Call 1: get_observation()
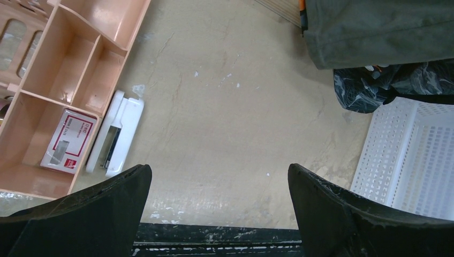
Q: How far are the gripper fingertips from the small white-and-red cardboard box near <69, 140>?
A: 8.4 in
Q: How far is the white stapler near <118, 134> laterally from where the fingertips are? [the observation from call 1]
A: left 5.1 in
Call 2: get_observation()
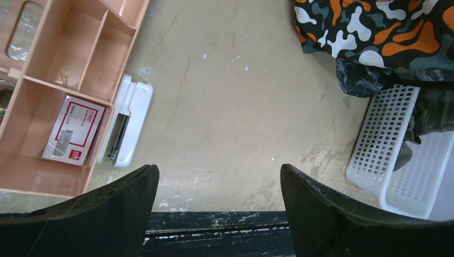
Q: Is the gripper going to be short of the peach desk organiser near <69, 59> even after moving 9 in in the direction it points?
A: no
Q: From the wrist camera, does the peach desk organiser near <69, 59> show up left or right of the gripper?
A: left
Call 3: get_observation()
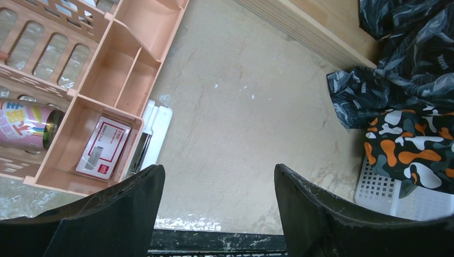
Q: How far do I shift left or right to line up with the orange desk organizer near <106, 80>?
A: left 5.7 in
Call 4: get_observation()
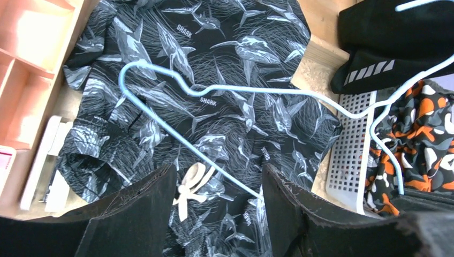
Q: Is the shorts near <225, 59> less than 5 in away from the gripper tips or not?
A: no
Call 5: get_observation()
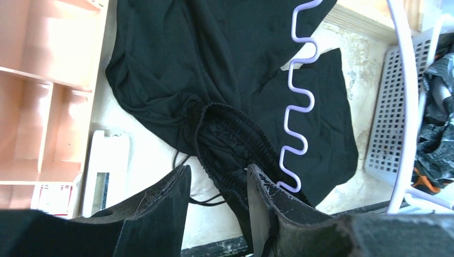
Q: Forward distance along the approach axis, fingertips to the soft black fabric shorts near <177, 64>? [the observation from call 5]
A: 7.1 in
